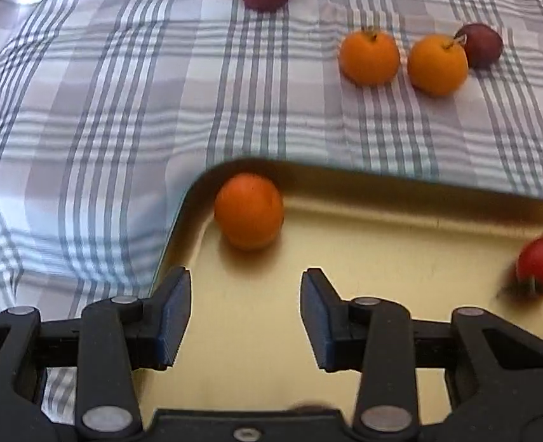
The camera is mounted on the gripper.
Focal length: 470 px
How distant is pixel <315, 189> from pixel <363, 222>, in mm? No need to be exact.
34 millimeters
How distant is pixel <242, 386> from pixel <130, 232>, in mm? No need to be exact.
114 millimeters
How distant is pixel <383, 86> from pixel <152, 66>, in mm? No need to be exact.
170 millimeters
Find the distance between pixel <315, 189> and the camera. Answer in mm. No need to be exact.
271 millimeters
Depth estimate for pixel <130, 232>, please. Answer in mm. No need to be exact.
277 millimeters
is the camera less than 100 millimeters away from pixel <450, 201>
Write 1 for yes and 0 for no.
0
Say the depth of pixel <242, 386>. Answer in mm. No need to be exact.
230 millimeters
